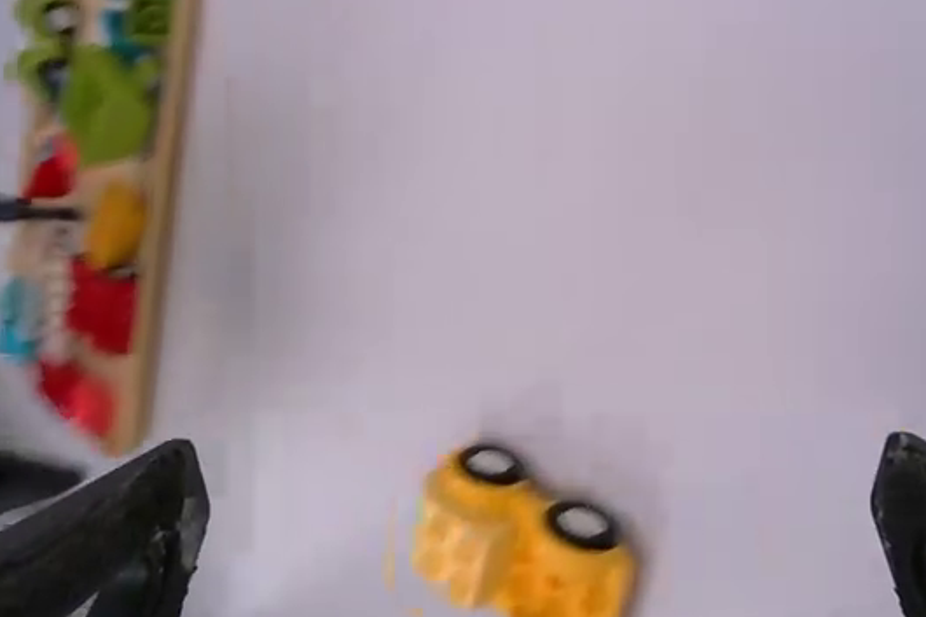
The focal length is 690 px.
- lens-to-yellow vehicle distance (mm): 263
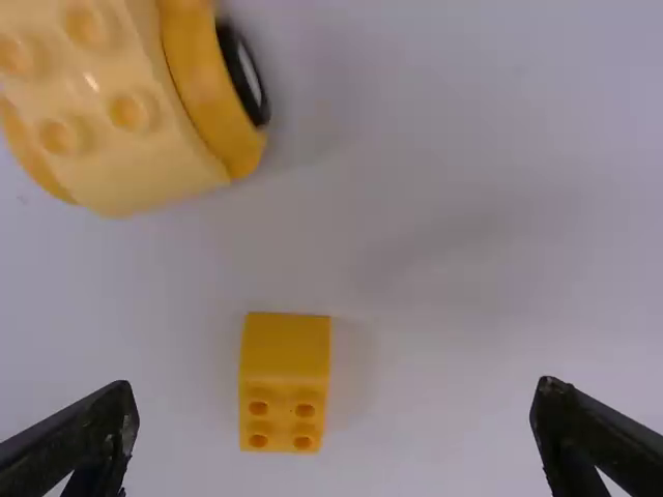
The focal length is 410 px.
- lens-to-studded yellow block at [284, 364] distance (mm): 143
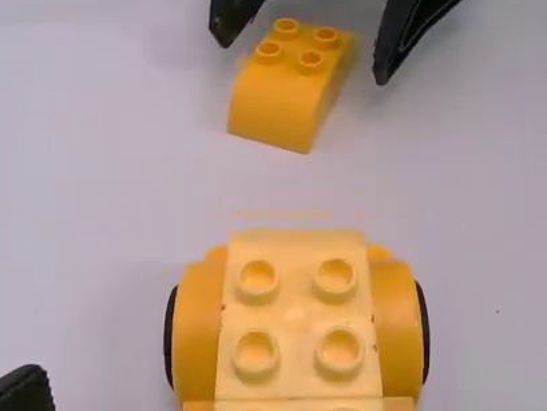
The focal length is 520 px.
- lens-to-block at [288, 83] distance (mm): 186
